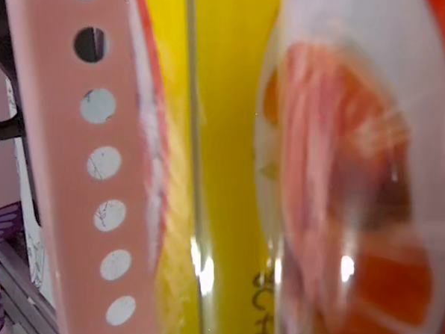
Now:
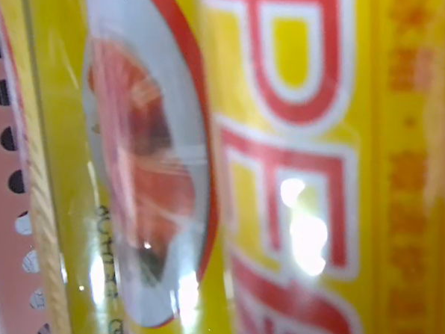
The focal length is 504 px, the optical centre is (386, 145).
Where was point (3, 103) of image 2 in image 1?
[94, 117]
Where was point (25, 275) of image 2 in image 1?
[108, 324]
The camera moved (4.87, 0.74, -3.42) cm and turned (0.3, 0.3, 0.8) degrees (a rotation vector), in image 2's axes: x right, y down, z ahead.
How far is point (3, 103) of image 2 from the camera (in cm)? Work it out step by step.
Match in image 1: (94, 117)
Lens distortion: small
Corrected for the turn = (94, 117) rotated by (-0.3, -0.3, -0.8) degrees = (90, 124)
Parallax in x = 90 - 3 = 87 px
Pixels from centre = 90 - 386 = -296 px
Depth = (focal length * move right - pixels from centre * move ahead) / parallax = (504 * 4.87 - (-296) * (-3.42)) / 87 = (2454.48 - 1012.32) / 87 = 1442.16 / 87 = 16.6 cm
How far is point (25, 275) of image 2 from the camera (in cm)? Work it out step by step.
Match in image 1: (108, 324)
Lens distortion: small, but non-square pixels can throw off triangulation
Estimated depth ~ 18.3 cm
